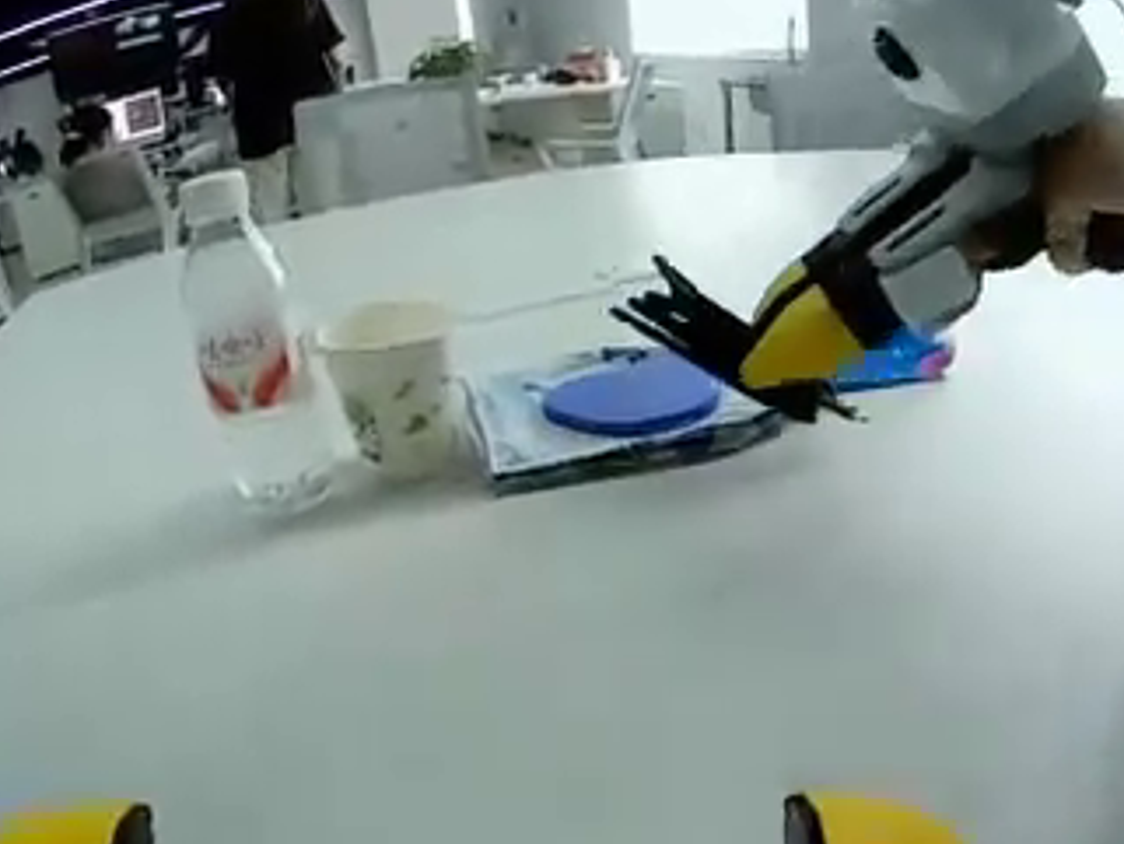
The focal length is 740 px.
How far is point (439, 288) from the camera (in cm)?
67.7
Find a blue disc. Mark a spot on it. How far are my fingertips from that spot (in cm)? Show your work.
Where the fingertips would meet: pixel (453, 767), depth ≈ 12.4 cm
Blue disc: pixel (649, 393), depth ≈ 42.0 cm
Ahead = object depth - fingertip depth = 42.0 - 12.4 = 29.6 cm
Right of the fingertips ≈ 10.8 cm
Down from the fingertips ≈ -10.2 cm
Distance = √(ahead² + right² + down²) = √(29.6² + 10.8² + (-10.2)²) = 33.1 cm
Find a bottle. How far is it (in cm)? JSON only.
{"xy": [253, 369], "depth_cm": 33.8}
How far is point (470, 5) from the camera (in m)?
5.723
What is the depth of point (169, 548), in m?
0.373
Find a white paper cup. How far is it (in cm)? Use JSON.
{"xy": [386, 358], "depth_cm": 35.2}
